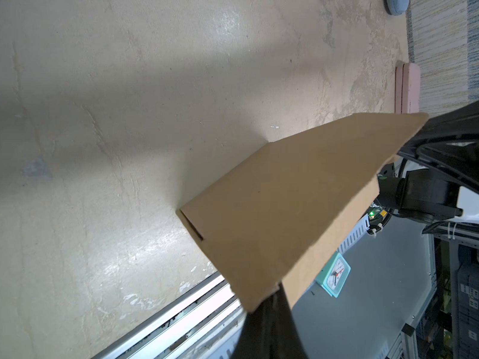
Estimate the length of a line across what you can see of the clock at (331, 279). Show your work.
True size ~ 6.4 cm
Opposite edges: (324, 289), (345, 261)
Size in pixels = sqrt((345 - 324)**2 + (289 - 261)**2) = 35 px
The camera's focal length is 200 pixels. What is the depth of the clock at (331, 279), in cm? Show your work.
Depth = focal length * true size / size in pixels = 200 * 6.4 / 35 = 36.6 cm
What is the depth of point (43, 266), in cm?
17.7
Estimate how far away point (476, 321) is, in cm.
177.2
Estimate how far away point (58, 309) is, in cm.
18.5
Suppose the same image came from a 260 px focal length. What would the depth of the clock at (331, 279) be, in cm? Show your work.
Depth = focal length * true size / size in pixels = 260 * 6.4 / 35 = 47.5 cm
